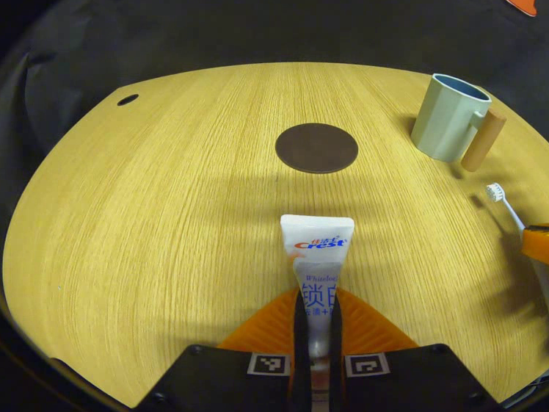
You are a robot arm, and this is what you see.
Work out which of the spot at <183, 303> and the spot at <302, 23> is closer to the camera.
(A) the spot at <183, 303>
(B) the spot at <302, 23>
Answer:
(A) the spot at <183, 303>
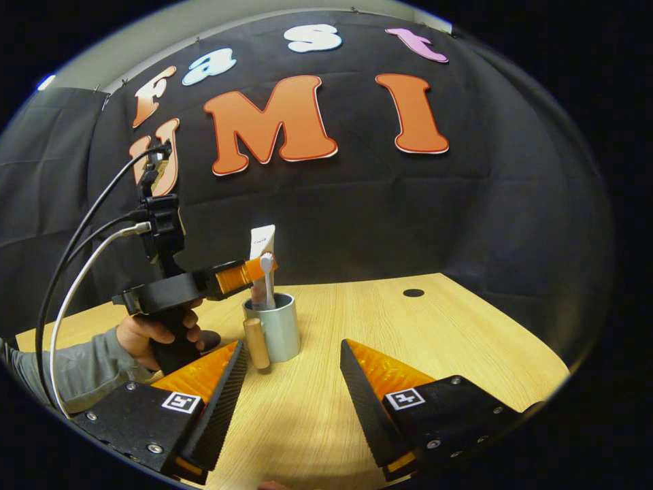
Work out which of the spot at <417, 301> and the spot at <346, 398> is closer to the camera.
(A) the spot at <417, 301>
(B) the spot at <346, 398>
Answer:
(B) the spot at <346, 398>
